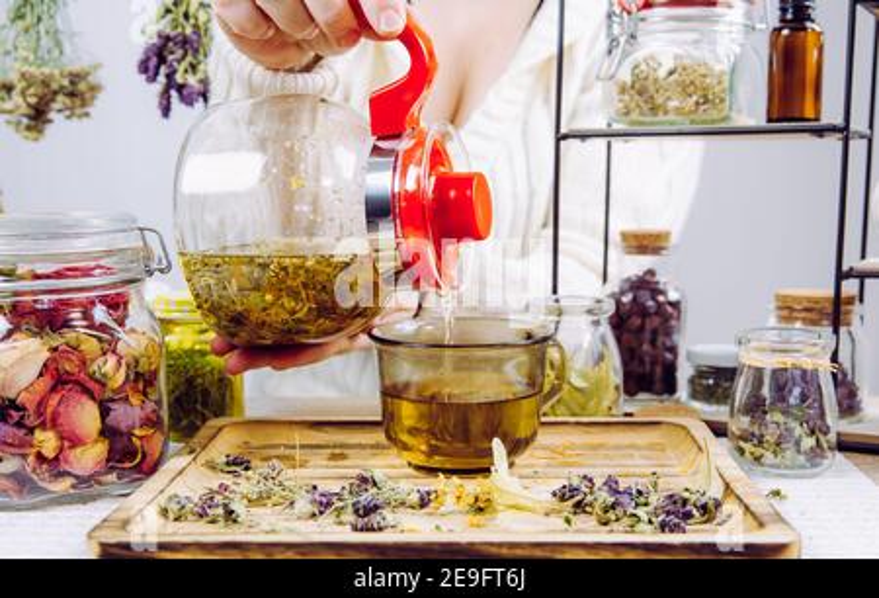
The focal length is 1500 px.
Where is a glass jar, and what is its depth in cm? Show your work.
Position in the image: (647, 317)
Edge pixels: (643, 229), (653, 399)
Size in pixels = sqrt((653 - 643)**2 + (399 - 229)**2) = 170 px
Physical size ~ 11.7 cm
Distance = focal length * physical size / size in pixels = 1500 * 11.7 / 170 = 103.2 cm
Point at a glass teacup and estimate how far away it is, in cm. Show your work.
Position in the image: (465, 387)
Edge pixels: (381, 405), (563, 364)
Size in pixels = sqrt((563 - 381)**2 + (405 - 364)**2) = 187 px
Physical size ~ 10.2 cm
Distance = focal length * physical size / size in pixels = 1500 * 10.2 / 187 = 81.8 cm
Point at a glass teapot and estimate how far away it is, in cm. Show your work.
Position in the image: (321, 210)
Edge pixels: (184, 272), (458, 143)
Size in pixels = sqrt((458 - 184)**2 + (272 - 143)**2) = 303 px
Physical size ~ 16.8 cm
Distance = focal length * physical size / size in pixels = 1500 * 16.8 / 303 = 83.2 cm
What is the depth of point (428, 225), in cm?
77.9
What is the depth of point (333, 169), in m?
0.84
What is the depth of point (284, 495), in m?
0.79
